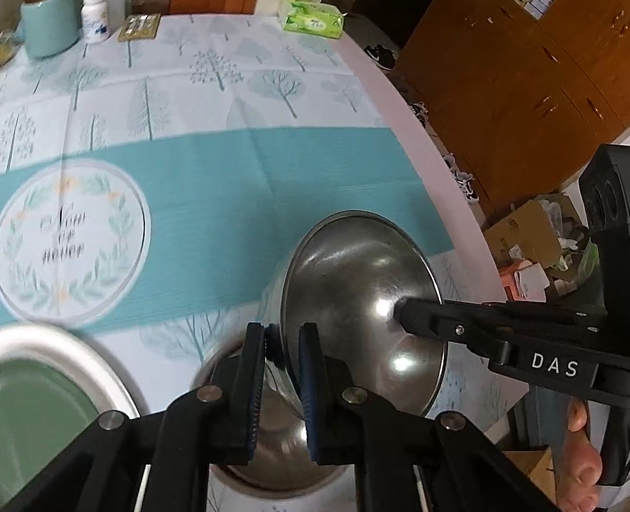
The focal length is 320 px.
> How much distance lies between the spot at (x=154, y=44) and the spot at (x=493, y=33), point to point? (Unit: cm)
175.5
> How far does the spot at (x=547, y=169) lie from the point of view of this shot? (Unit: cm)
126.2
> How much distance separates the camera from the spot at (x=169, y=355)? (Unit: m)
0.258
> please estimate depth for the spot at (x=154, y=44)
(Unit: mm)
417
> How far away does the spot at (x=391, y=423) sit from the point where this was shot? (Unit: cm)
6.9
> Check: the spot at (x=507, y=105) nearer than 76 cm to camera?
no
